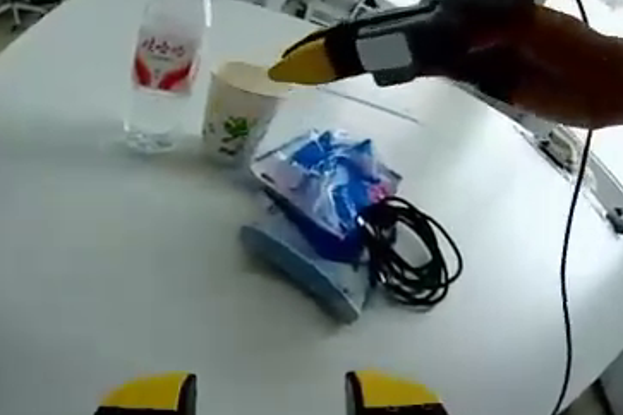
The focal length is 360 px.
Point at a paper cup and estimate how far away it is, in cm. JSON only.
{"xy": [244, 98], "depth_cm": 27.4}
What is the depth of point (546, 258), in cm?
47.4
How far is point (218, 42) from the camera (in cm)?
58.1
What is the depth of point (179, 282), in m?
0.222
